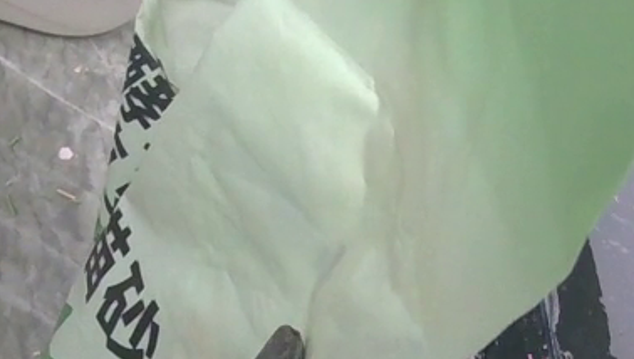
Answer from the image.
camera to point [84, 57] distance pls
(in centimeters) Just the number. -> 39.0
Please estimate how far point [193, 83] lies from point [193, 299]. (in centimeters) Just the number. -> 5.0
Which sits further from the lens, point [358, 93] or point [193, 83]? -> point [193, 83]
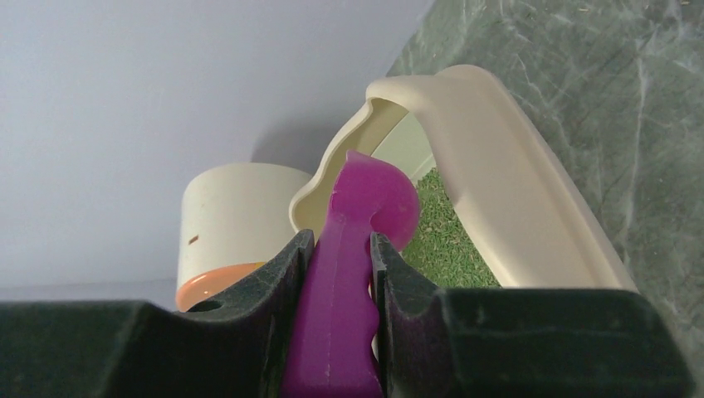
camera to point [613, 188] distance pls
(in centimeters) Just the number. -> 27.0
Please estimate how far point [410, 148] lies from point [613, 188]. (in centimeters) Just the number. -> 19.7
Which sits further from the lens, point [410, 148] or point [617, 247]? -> point [410, 148]
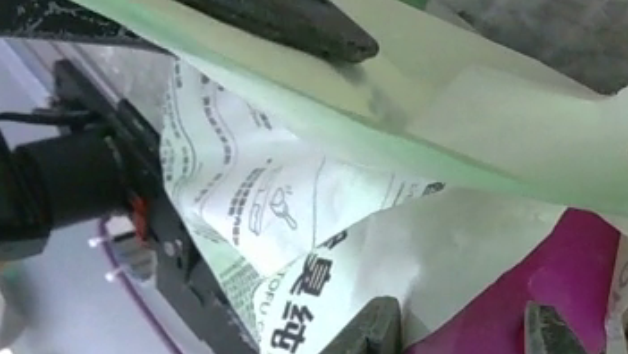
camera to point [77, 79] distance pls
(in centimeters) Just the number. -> 63.4
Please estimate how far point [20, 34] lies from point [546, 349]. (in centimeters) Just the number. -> 10.3
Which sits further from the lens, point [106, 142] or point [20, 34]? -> point [106, 142]
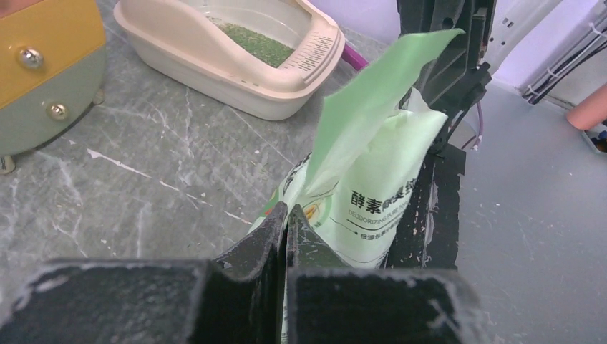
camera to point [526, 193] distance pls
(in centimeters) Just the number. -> 57.7
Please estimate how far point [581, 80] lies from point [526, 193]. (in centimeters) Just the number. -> 45.5
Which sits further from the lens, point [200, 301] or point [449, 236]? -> point [449, 236]
